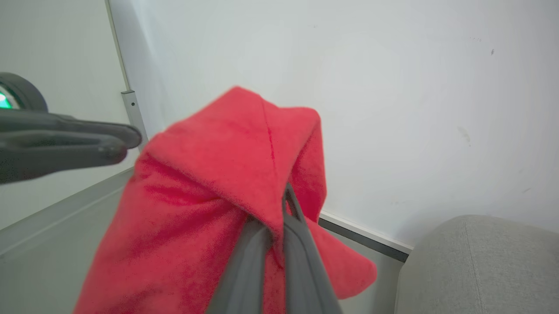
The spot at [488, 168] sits 17.3 inches from the camera.
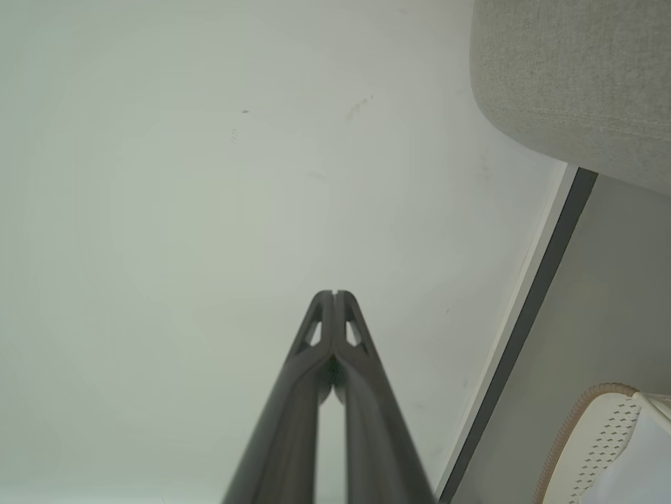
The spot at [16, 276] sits 23.4 inches from the camera.
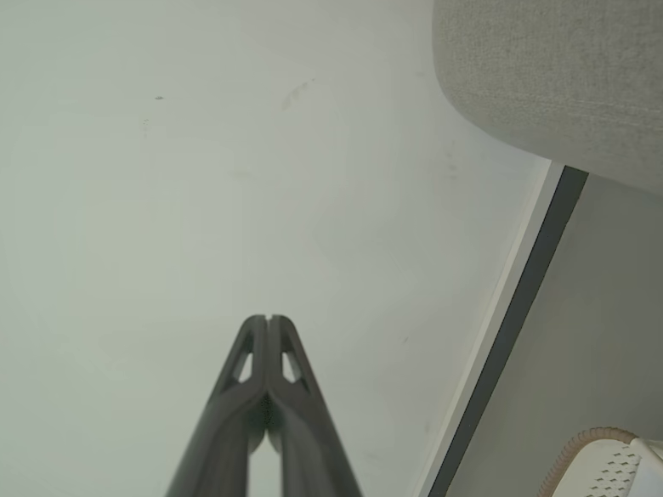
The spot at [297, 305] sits 24.9 inches from the camera.
